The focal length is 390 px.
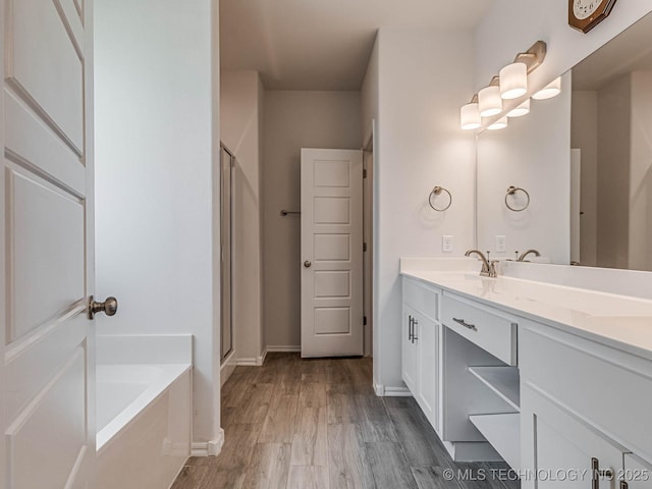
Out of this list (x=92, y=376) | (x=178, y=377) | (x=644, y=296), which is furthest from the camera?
(x=178, y=377)

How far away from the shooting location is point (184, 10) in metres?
1.94

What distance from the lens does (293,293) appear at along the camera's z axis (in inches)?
156

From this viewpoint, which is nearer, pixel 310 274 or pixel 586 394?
pixel 586 394

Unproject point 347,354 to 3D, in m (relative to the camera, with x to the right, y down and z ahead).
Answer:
(0.21, 1.05, 3.72)

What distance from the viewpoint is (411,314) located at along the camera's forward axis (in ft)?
8.13

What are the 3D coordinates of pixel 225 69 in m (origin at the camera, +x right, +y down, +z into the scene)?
(-0.88, -1.54, 3.43)

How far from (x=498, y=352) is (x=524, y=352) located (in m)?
0.16

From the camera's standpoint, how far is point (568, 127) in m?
1.75

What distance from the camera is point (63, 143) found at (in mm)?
800

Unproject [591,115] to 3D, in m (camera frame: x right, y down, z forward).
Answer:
(1.11, -0.54, 1.63)

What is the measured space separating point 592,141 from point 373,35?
5.96ft

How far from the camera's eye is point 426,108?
2.74 meters

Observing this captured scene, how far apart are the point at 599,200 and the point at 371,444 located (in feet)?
5.15

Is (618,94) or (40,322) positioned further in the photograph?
(618,94)

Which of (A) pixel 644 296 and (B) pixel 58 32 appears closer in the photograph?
(B) pixel 58 32

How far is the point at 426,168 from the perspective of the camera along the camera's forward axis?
274cm

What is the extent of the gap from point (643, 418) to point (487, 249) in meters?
1.90

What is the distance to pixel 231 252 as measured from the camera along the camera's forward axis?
3213 millimetres

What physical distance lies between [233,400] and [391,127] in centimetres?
217

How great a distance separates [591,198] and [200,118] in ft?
5.94

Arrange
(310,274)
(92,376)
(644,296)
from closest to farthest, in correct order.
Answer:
(92,376), (644,296), (310,274)

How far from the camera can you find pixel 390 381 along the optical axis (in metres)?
2.73
